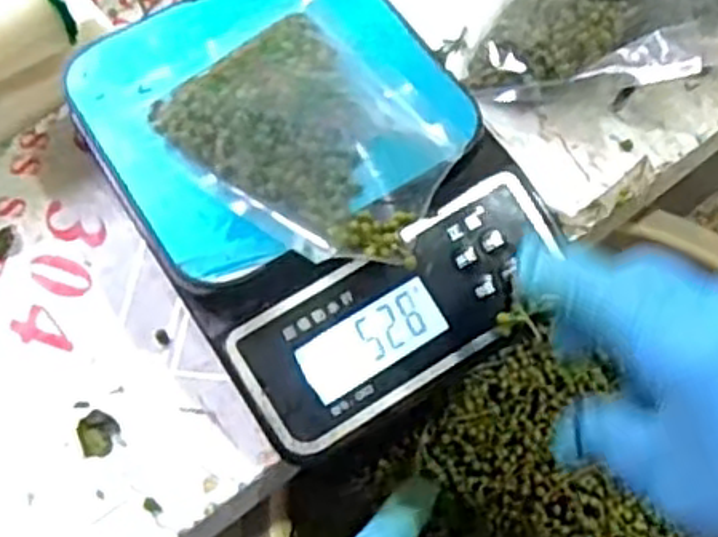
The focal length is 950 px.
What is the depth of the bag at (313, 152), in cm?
38.6
